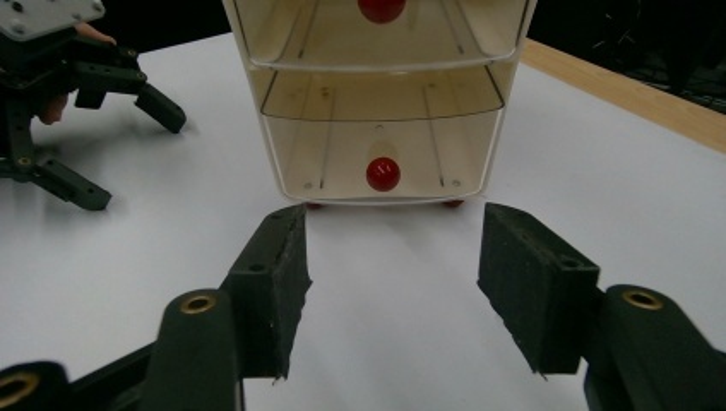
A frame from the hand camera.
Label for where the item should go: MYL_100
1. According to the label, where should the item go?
The item should go to MYL_100.
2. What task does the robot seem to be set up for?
Opening or closing a drawer
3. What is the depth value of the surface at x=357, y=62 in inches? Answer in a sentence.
From the viewpoint of this photo, the surface at x=357, y=62 is 6.6 in away.
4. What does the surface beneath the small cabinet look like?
It is a plain, white, flat surface.
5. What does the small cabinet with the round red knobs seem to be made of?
Cream-coloured and clear plastic
